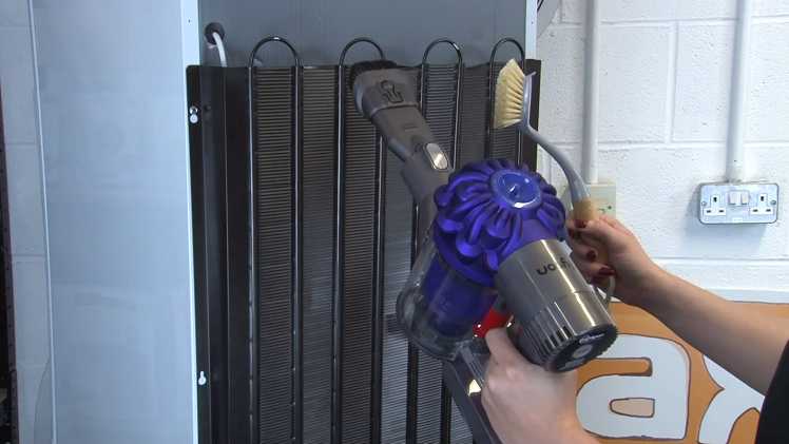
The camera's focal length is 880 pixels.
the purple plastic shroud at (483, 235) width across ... 5 inches.
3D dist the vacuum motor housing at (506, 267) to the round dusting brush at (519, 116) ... 12 inches.
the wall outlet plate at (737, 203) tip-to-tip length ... 5 inches.
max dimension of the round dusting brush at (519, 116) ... 12 inches.
